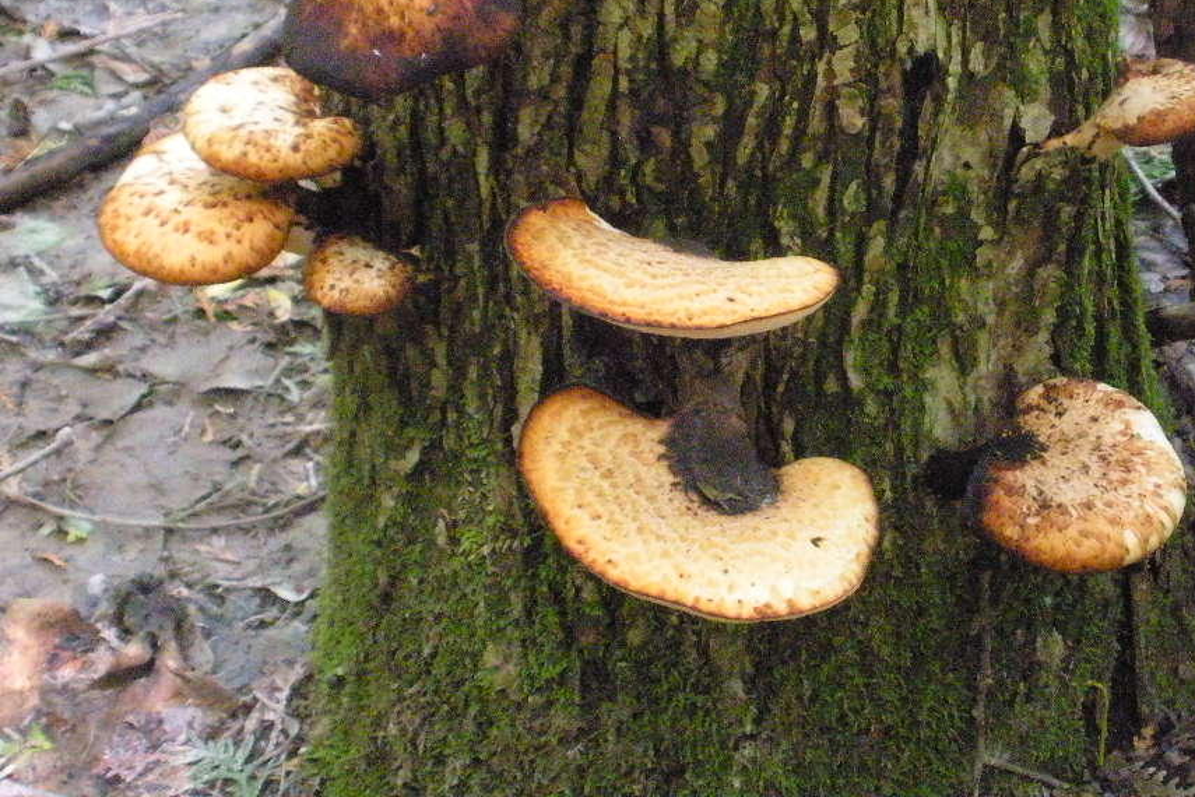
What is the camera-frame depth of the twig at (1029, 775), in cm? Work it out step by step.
Edge pixels: (989, 758), (1065, 791)
Physical size parallel to the image plane ≈ 5.5 cm
Size in pixels = √((1065 - 989)² + (791 - 758)²) = 83 px
Focal length ≈ 2150 px
Depth = focal length · physical size / size in pixels = 2150 · 5.5 / 83 = 142.5 cm
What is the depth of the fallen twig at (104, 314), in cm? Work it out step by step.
Edge pixels: (68, 347), (151, 281)
Physical size parallel to the image plane ≈ 9.7 cm
Size in pixels = √((151 - 68)² + (347 - 281)²) = 106 px
Depth = focal length · physical size / size in pixels = 2150 · 9.7 / 106 = 196.7 cm
